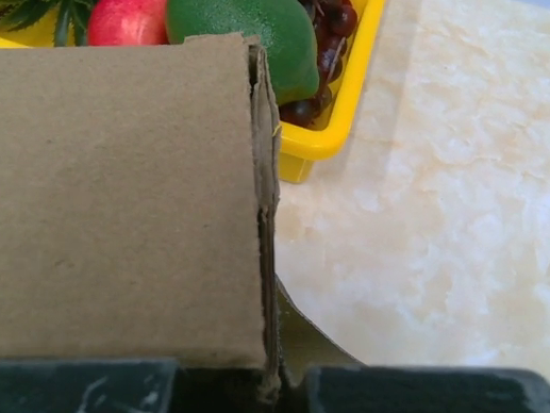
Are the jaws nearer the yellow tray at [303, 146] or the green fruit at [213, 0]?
yellow tray
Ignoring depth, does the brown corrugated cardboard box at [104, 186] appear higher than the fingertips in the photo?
yes
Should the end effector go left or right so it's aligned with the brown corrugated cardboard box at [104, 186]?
left
